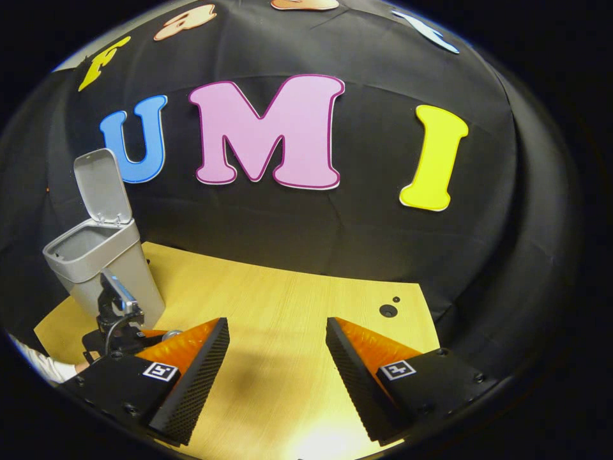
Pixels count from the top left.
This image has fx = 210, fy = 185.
Q1. Along the viewing direction, how far away is point (x=440, y=215)?
A1. about 48.0 cm

Q2. Farther one, point (x=166, y=373) or point (x=297, y=249)?
A2. point (x=297, y=249)

Q3. Relative to point (x=269, y=83), how far back does point (x=394, y=310) sit?
A3. about 20.8 cm

Q4. Depth of point (x=324, y=211) from the viewer?
A4. about 52.1 cm

